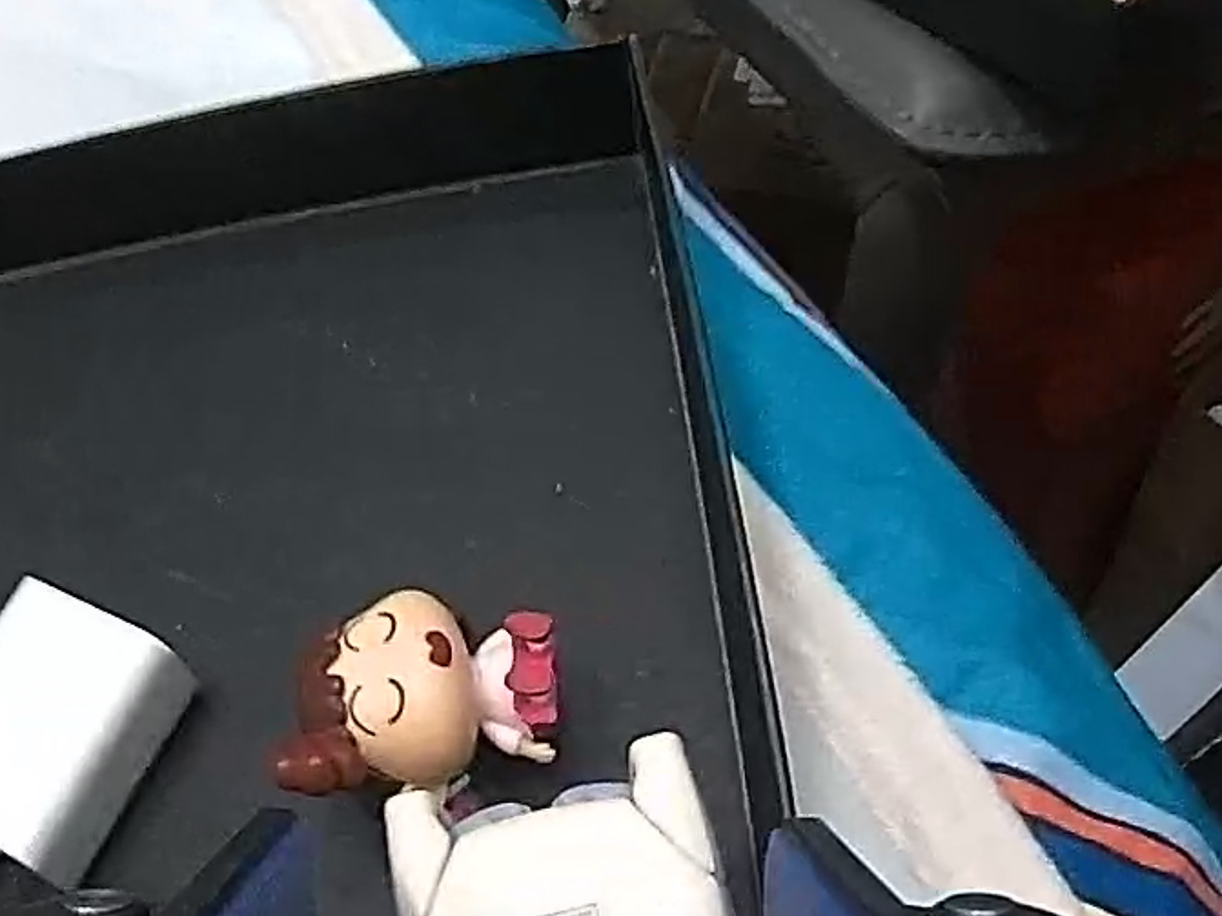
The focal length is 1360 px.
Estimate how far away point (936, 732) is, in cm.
21.4
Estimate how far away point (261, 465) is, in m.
0.270
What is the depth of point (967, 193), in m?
0.342
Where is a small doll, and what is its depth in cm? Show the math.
Location: (392, 691)
Opposite edges: (297, 695), (556, 682)
Size in the image = √((556 - 297)² + (695 - 682)²) = 259 px
True size ≈ 4.0 cm
Depth = focal length × true size / size in the image = 1360 × 4.0 / 259 = 21.0 cm
